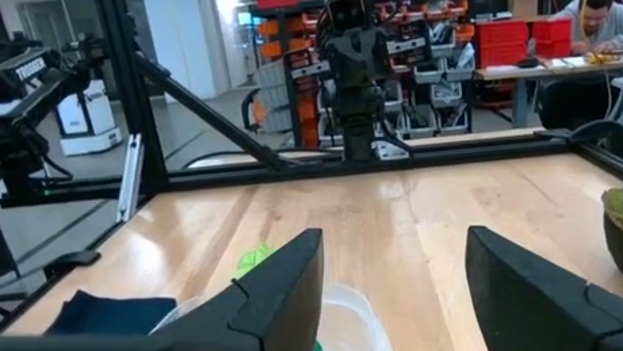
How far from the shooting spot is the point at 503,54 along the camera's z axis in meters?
2.264

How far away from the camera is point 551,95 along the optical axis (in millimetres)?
2423

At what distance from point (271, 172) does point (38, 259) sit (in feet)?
7.130

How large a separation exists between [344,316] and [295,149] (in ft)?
1.821

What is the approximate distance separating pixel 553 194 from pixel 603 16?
2.220 meters

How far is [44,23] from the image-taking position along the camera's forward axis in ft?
14.713

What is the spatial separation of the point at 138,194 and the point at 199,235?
0.678 ft

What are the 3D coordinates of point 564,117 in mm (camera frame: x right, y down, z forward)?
(1487, -343, 2436)

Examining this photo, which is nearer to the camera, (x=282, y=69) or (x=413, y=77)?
(x=413, y=77)

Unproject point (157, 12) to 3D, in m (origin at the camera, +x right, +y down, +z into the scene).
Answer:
(-1.670, -1.785, 4.934)

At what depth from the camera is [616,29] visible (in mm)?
2160

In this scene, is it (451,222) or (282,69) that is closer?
(451,222)

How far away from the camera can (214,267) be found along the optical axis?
1.652 feet

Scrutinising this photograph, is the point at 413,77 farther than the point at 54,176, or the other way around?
the point at 413,77

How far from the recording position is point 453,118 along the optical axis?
227.1cm

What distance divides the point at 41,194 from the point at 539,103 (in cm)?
250.1

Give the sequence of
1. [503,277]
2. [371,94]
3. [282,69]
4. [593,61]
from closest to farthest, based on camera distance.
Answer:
[503,277] < [371,94] < [593,61] < [282,69]

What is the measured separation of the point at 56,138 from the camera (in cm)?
405.2

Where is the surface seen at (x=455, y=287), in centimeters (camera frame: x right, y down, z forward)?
(13.6, 10.5, 40.0)

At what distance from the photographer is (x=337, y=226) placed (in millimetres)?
556

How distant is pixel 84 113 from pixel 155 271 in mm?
3910

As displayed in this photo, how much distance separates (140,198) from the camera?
740 millimetres

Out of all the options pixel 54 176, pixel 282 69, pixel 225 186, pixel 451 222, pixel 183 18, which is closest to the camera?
pixel 451 222
